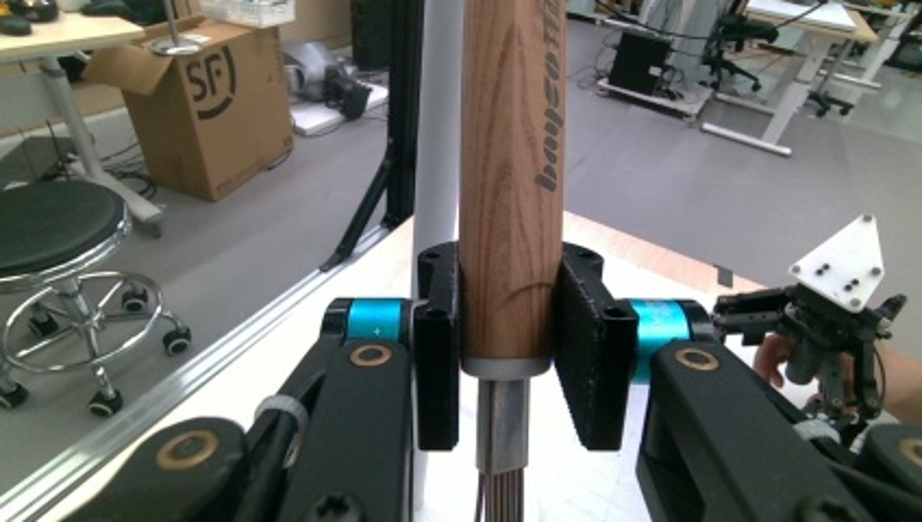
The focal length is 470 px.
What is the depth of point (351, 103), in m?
2.37
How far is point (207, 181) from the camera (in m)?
1.70
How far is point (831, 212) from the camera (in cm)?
226.1
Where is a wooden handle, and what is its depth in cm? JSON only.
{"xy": [514, 77], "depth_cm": 8.8}
